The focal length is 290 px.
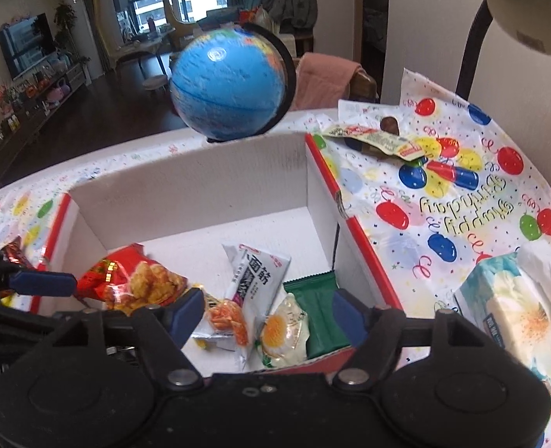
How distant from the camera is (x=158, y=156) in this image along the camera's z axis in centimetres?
48.1

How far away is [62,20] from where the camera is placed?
98.47 inches

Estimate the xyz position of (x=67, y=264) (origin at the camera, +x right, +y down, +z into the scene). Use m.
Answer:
(-0.212, 0.041, 0.238)

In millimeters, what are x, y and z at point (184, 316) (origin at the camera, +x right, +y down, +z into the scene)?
(-35, 36, 104)

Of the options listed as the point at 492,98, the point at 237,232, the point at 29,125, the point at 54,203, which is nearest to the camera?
the point at 237,232

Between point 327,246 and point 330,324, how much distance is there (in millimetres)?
86

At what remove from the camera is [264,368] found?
0.242 m

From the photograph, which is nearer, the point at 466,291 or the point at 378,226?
the point at 466,291

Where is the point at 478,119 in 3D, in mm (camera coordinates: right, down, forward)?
(322, -166, 355)

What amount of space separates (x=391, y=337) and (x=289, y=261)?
0.796ft

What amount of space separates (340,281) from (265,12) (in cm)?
204.5

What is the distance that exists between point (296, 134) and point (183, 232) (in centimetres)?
18.4

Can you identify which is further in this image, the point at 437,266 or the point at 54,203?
the point at 54,203

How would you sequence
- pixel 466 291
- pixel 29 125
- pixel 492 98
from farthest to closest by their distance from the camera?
pixel 29 125 > pixel 492 98 > pixel 466 291

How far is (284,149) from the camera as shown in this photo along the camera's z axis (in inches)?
11.95

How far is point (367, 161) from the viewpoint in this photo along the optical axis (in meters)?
0.422

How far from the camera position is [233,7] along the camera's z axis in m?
3.299

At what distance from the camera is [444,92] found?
39.0 cm

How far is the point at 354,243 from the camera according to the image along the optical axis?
211mm

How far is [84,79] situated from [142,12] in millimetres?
1434

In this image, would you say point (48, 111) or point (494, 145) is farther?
point (48, 111)

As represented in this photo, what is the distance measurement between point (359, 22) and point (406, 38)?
3.921 feet

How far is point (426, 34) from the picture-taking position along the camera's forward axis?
2.083 feet
